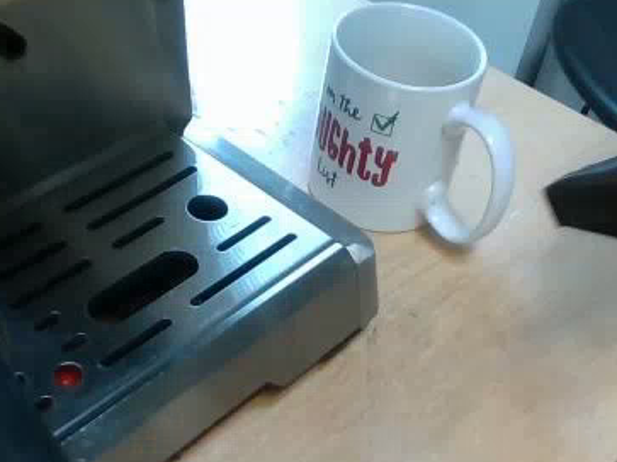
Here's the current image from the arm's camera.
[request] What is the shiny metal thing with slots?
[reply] It looks like the drip tray of a coffee machine.
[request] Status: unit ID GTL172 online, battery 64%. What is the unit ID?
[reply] It's GTL172.
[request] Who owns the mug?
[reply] I can't tell from the photo.
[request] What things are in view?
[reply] A white mug with printed text and a metal machine with a slotted tray are on a light wooden surface, with dark objects at the edges.
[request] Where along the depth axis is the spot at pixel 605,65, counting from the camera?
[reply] 105.7 cm.
